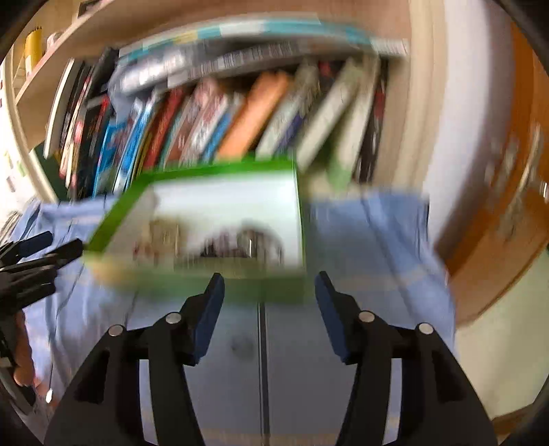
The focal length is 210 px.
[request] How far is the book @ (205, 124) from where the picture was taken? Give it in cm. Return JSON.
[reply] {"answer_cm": 27.9}
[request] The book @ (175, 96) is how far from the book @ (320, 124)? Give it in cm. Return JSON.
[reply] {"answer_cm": 21.5}
